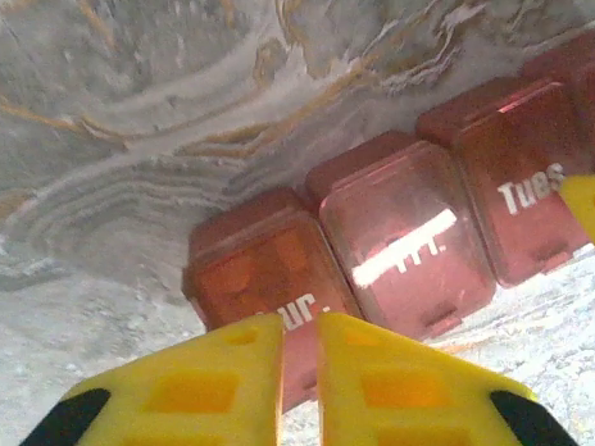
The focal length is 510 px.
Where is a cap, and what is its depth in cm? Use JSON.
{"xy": [390, 196], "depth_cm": 9.8}
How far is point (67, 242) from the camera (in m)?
0.108
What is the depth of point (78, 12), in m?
0.099
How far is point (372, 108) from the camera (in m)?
0.116
